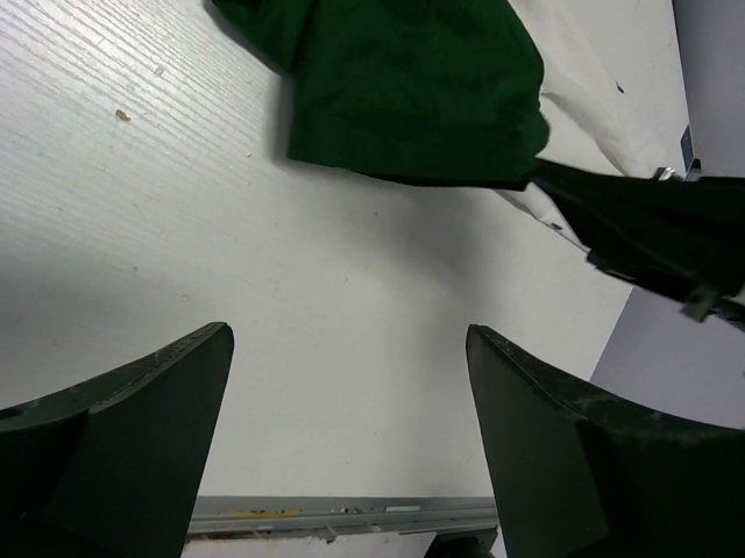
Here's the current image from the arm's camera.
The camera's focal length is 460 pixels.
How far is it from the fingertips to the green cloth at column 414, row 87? 0.219 meters from the fingertips.
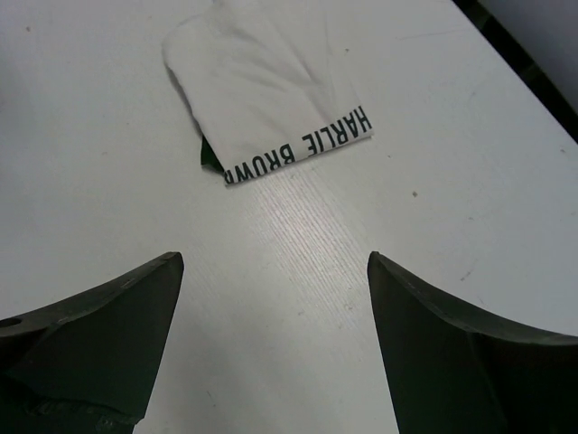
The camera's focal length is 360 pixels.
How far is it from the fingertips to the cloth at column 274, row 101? 0.301 meters from the fingertips.
